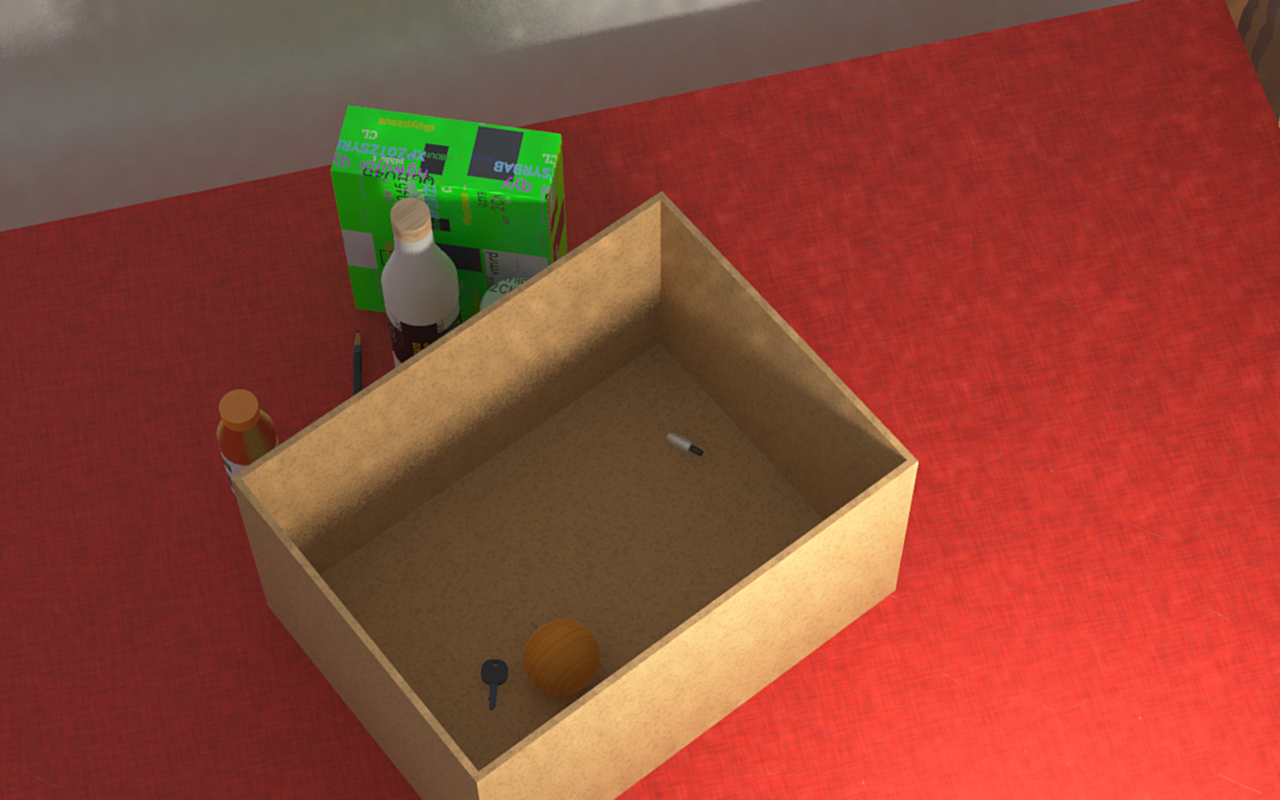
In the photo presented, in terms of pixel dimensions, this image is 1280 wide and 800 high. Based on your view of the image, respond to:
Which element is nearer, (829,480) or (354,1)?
(829,480)

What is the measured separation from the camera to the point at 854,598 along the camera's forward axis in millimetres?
2131

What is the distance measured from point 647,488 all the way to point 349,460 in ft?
0.892

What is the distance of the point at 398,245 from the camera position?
2107mm

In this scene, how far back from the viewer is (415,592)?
7.163 ft

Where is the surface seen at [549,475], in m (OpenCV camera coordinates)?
(-0.074, 0.062, 2.234)

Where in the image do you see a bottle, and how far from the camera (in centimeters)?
[418, 283], 213.5 centimeters

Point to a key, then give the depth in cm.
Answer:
(494,677), 214.4 cm

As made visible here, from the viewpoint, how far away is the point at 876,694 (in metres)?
2.142

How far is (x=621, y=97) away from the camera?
262.4cm

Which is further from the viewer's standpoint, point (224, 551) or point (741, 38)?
point (741, 38)

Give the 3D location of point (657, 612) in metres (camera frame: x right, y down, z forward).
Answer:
(0.014, 0.169, 2.174)

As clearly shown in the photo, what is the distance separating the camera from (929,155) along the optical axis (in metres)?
2.388

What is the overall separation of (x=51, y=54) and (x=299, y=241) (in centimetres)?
27.0

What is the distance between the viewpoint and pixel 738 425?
225.2 cm

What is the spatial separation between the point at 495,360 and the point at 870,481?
30.4 centimetres

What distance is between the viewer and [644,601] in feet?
7.148

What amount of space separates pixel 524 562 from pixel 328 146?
0.567 m

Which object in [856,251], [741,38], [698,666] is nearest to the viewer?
[698,666]
